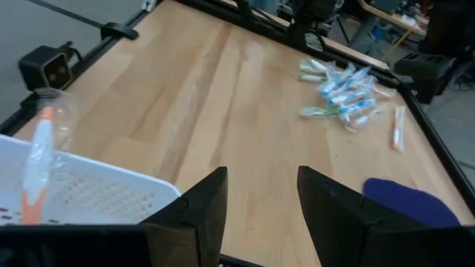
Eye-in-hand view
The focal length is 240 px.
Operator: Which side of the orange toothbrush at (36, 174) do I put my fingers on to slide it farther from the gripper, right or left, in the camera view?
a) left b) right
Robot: b)
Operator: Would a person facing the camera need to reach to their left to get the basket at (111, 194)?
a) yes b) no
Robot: b)
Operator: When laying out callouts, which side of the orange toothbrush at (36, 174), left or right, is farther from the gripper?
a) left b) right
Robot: a)
